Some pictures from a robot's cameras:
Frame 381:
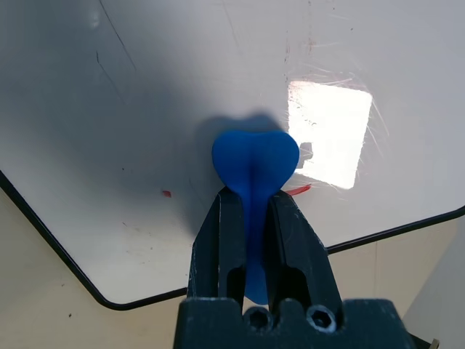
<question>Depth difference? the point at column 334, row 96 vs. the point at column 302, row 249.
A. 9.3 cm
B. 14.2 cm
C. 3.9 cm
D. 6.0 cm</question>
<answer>C</answer>
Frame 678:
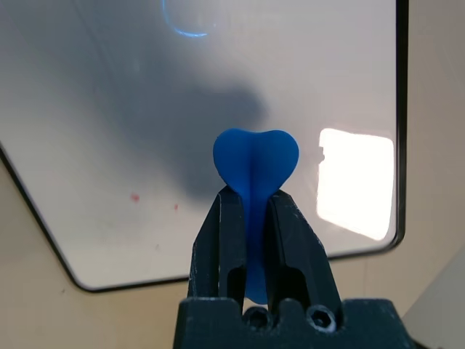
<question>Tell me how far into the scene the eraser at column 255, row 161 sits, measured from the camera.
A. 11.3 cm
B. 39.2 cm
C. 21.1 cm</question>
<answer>A</answer>
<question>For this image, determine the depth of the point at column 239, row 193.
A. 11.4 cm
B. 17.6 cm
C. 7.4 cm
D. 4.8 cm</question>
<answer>A</answer>
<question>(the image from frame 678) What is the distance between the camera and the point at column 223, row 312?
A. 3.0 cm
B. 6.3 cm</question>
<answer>B</answer>
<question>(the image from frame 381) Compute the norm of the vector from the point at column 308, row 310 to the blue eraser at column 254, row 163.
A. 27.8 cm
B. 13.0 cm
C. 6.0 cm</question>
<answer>C</answer>
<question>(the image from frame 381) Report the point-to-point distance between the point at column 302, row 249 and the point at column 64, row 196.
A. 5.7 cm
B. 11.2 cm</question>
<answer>B</answer>
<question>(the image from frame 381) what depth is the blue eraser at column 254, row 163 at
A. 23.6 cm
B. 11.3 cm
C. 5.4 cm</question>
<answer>B</answer>
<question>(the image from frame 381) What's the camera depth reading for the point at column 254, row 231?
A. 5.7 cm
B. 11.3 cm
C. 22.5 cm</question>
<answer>B</answer>
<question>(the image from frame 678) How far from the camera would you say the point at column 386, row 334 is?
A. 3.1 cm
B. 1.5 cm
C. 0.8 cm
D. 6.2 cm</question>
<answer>D</answer>
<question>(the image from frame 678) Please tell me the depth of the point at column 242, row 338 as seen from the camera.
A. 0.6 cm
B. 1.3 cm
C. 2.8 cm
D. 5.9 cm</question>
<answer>D</answer>
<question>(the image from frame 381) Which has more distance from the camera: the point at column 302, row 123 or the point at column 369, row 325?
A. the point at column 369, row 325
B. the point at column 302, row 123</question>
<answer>B</answer>
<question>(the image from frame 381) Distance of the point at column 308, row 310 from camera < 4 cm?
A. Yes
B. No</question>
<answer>B</answer>
